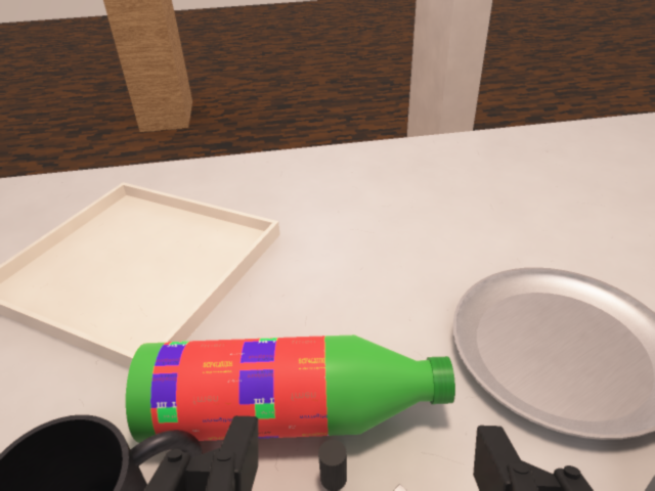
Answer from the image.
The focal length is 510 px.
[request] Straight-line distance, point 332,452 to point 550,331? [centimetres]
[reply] 20.6 centimeters.
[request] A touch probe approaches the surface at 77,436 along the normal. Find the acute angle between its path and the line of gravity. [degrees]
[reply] 90 deg.
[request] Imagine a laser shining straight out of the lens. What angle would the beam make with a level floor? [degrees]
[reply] 38 deg.
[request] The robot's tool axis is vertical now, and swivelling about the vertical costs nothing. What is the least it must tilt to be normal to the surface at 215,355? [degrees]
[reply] 3 deg.
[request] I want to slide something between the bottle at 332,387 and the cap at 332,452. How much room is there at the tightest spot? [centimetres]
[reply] 0.7 centimeters.
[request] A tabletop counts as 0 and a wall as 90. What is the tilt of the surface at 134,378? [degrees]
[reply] 23 deg.
